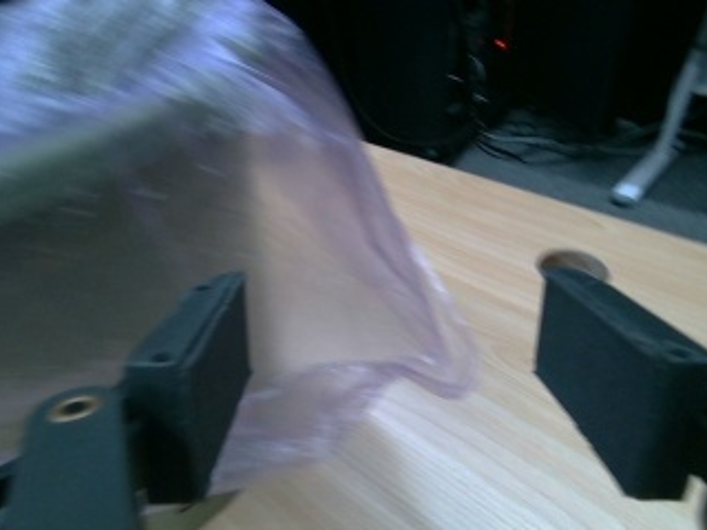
How far into the scene is the spot at (482, 91), counting from the camera? I need it in meters. Use a full sentence.
The spot at (482, 91) lies at roughly 1.83 metres from the camera.
How much distance lies between the spot at (705, 272) and the spot at (560, 173), point to point? I need it in meters. Use a full sentence.
The Euclidean distance from the spot at (705, 272) to the spot at (560, 173) measures 1.45 metres.
I want to know how far the spot at (347, 500) is from the spot at (555, 113). I need it in meters. Use a full sentence.
The vector from the spot at (347, 500) to the spot at (555, 113) has a length of 1.84 metres.
